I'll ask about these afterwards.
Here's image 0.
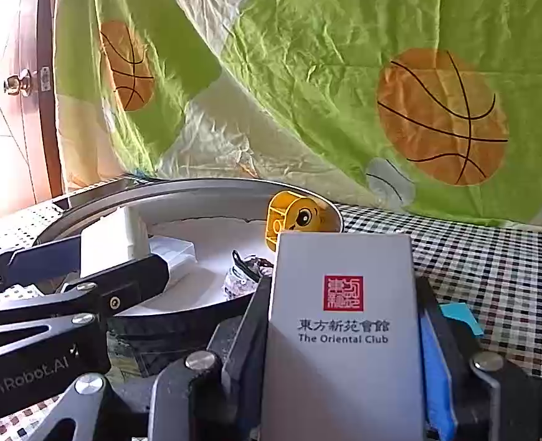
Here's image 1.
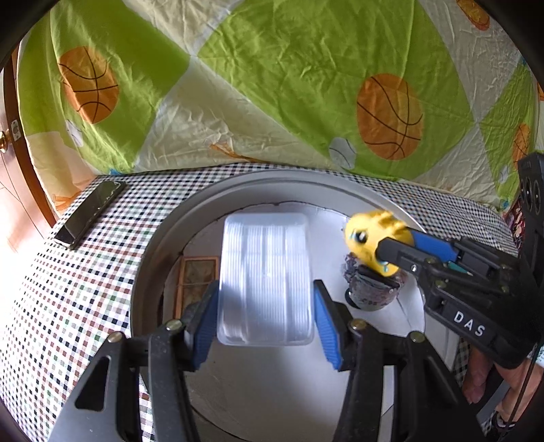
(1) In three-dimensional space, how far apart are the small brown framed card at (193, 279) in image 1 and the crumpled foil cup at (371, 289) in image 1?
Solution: 0.15 meters.
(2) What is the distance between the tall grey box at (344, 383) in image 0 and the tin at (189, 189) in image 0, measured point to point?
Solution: 0.37 meters.
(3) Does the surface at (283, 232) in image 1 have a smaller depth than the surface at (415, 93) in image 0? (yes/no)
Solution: Yes.
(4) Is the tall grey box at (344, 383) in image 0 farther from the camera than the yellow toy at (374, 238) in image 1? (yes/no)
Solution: No.
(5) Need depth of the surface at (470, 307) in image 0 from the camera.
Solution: 0.28 meters.
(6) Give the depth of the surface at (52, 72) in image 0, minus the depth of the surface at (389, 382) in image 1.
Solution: 0.59 meters.
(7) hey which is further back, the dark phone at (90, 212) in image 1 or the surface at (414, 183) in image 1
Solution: The surface at (414, 183) in image 1.
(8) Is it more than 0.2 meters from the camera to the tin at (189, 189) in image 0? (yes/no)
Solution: Yes.
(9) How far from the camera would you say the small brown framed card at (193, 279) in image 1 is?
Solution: 0.17 meters.
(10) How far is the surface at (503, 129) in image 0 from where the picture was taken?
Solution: 0.36 meters.
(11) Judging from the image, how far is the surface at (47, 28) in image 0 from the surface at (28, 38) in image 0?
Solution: 0.07 meters.
